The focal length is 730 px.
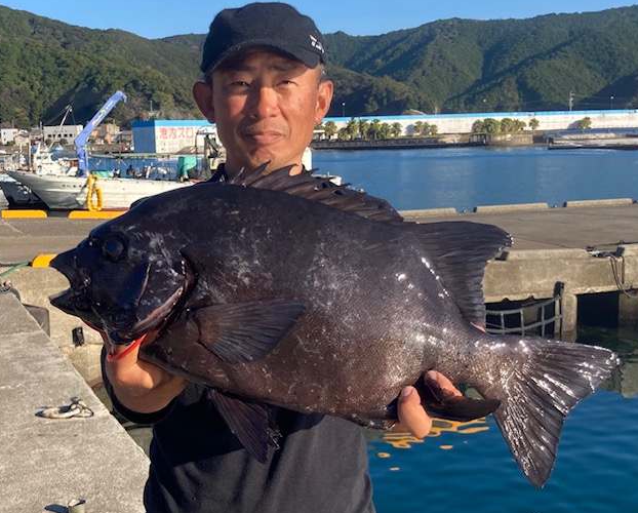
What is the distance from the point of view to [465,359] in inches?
80.0

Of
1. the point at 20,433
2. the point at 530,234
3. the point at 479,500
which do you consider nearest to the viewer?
the point at 20,433

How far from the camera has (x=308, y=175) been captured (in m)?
2.12

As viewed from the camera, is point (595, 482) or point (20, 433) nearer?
point (20, 433)

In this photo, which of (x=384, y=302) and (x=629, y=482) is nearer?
(x=384, y=302)

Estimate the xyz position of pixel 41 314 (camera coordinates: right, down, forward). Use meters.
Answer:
(-3.15, 0.66, 8.28)

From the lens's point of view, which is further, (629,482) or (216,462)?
(629,482)

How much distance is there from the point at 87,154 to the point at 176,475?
3222cm

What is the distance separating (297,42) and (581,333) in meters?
12.9

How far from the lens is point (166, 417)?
7.13 feet

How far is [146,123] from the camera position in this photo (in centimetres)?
7114

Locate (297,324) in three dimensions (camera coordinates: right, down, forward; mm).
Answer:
(-55, 177, 1892)

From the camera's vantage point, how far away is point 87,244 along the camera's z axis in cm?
197

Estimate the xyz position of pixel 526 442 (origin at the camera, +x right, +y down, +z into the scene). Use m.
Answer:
(0.59, 0.53, 2.08)

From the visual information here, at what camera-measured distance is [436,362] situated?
2.01 metres

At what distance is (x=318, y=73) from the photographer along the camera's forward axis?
7.98 ft

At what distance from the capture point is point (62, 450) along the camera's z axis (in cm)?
408

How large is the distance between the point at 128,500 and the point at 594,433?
7126mm

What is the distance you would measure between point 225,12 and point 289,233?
2.88 ft

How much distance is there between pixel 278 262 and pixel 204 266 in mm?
194

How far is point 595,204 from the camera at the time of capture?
22.9 metres

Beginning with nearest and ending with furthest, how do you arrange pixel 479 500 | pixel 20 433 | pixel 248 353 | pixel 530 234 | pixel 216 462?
pixel 248 353 < pixel 216 462 < pixel 20 433 < pixel 479 500 < pixel 530 234

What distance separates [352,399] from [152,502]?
0.77 meters
